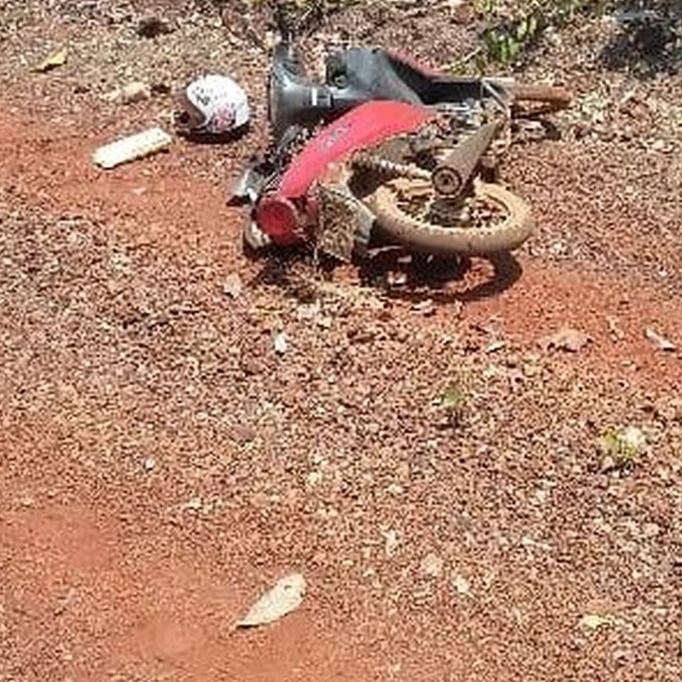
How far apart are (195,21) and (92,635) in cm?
497

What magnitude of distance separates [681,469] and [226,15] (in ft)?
15.6

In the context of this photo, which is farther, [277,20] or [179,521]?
[277,20]

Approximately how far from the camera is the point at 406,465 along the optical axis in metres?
4.57

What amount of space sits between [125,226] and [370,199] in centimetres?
126

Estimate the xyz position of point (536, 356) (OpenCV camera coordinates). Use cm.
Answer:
(65, 5, 502)

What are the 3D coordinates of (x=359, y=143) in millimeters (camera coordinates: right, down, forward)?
(67, -735, 5612)

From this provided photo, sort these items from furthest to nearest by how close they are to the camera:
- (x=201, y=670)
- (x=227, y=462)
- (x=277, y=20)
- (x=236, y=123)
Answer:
(x=277, y=20) > (x=236, y=123) > (x=227, y=462) > (x=201, y=670)

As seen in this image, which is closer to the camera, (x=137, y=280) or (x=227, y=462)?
(x=227, y=462)

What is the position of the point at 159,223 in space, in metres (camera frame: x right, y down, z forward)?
(-0.74, -0.48, 6.20)

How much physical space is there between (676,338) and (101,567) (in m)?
2.07

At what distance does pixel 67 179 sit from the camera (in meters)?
6.73

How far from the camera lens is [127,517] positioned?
4.52 m

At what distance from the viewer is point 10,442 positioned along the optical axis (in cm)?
494

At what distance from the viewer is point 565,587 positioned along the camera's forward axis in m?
4.04

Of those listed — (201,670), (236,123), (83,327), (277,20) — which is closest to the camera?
(201,670)

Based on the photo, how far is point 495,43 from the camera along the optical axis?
737cm

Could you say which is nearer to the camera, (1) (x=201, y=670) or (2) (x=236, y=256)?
(1) (x=201, y=670)

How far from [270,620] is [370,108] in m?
2.39

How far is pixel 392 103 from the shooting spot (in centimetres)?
588

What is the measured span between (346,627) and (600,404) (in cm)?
119

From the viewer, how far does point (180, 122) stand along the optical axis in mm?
7087

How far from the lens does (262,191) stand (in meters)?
5.92
